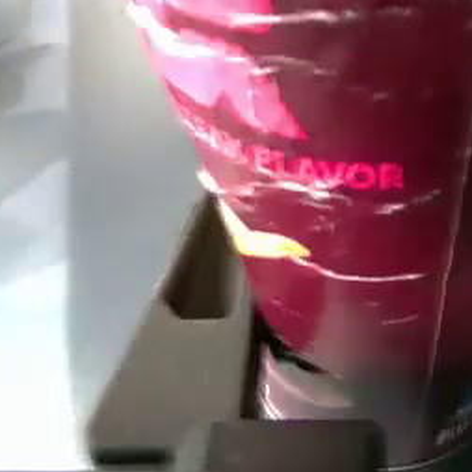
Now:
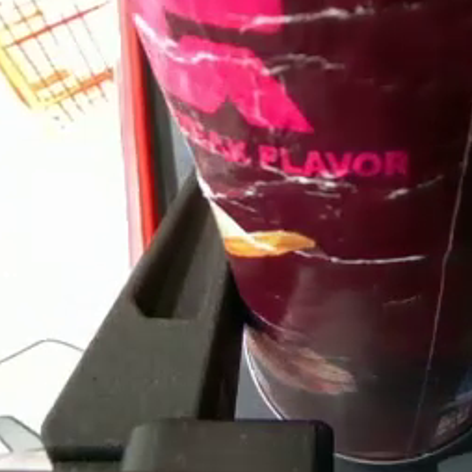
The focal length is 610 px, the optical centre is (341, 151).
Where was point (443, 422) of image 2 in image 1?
on the gripper
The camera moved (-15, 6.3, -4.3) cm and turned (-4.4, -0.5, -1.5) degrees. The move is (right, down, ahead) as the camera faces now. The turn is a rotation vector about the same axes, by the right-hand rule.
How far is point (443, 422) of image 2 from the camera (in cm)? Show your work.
Match in image 1: it moves with the camera, so can't triangulate
Depth by eye ≈ 10.9 cm
